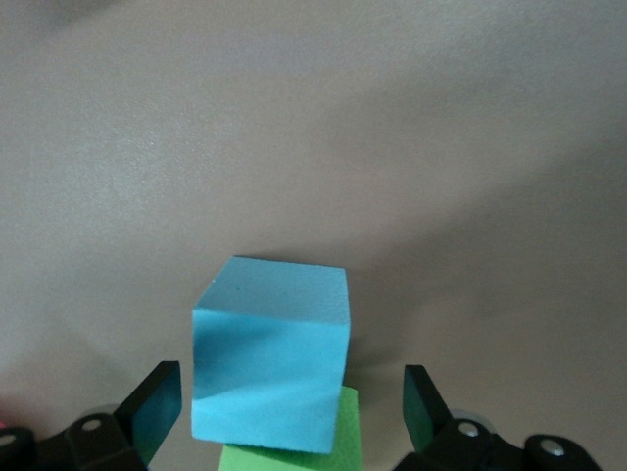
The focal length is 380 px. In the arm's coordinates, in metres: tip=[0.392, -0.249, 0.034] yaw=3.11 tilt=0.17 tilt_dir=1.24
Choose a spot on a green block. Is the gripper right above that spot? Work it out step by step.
Green block: pixel (294, 456)
Going straight down, the gripper lands at: (292, 383)
Gap right in the picture ~ 0.001 m
Gap up in the picture ~ -0.027 m
Picture right, in the arm's axes = (cos(yaw), sin(yaw)) = (cos(3.11), sin(3.11)) = (-1.000, 0.032)
Picture up, in the arm's axes = (-sin(yaw), cos(yaw)) = (-0.032, -1.000)
Move = gap right * picture right + gap up * picture up = 0.001 * (-1.000, 0.032) + (-0.027) * (-0.032, -1.000) = (0.000, 0.027) m
Goal = tip + move = (0.392, -0.249) + (0.000, 0.027) = (0.392, -0.222) m
Length of the move = sqrt(0.000**2 + 0.027**2) = 0.027 m
Lined up (within 0.02 m)? 0.027 >= 0.02, so no
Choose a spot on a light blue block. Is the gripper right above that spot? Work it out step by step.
Light blue block: pixel (271, 353)
Going straight down, the gripper lands at: (292, 383)
Gap right in the picture ~ -0.006 m
Gap up in the picture ~ 0.025 m
Picture right, in the arm's axes = (cos(yaw), sin(yaw)) = (cos(3.11), sin(3.11)) = (-1.000, 0.032)
Picture up, in the arm's axes = (-sin(yaw), cos(yaw)) = (-0.032, -1.000)
Move = gap right * picture right + gap up * picture up = -0.006 * (-1.000, 0.032) + 0.025 * (-0.032, -1.000) = (0.005, -0.025) m
Goal = tip + move = (0.392, -0.249) + (0.005, -0.025) = (0.397, -0.274) m
Length of the move = sqrt(0.005**2 + (-0.025)**2) = 0.025 m
Lined up (within 0.02 m)? 0.025 >= 0.02, so no
